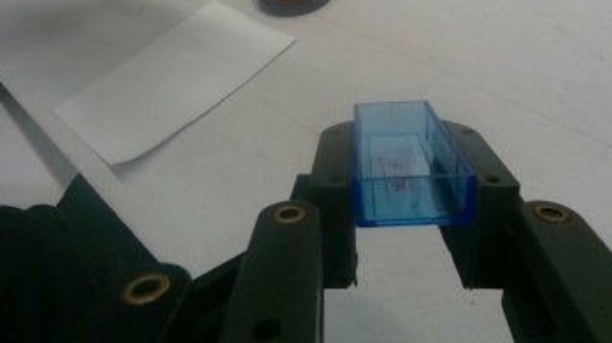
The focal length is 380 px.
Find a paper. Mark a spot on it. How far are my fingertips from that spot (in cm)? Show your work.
Where the fingertips would meet: pixel (392, 154), depth ≈ 11.2 cm
Paper: pixel (197, 65), depth ≈ 28.6 cm
Ahead = object depth - fingertip depth = 28.6 - 11.2 = 17.4 cm
Right of the fingertips ≈ -13.3 cm
Down from the fingertips ≈ -5.7 cm
Total distance = √(ahead² + right² + down²) = √(17.4² + (-13.3)² + (-5.7)²) = 22.6 cm
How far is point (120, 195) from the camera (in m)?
0.221
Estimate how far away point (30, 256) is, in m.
0.239
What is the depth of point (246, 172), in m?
0.223
